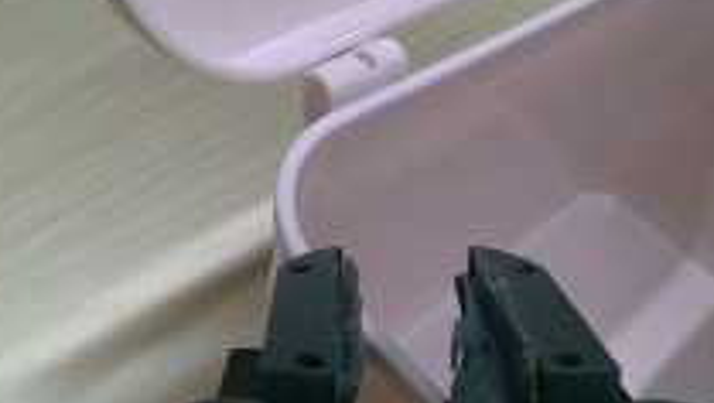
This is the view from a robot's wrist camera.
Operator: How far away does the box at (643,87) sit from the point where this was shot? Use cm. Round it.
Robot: About 26 cm.
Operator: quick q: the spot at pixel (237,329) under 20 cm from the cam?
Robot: No.
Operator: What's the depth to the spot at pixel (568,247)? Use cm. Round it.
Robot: About 30 cm.
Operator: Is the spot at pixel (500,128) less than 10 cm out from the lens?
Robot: No.
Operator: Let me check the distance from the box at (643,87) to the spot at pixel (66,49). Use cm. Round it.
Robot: About 22 cm.
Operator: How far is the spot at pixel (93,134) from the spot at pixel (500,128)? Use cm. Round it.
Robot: About 16 cm.
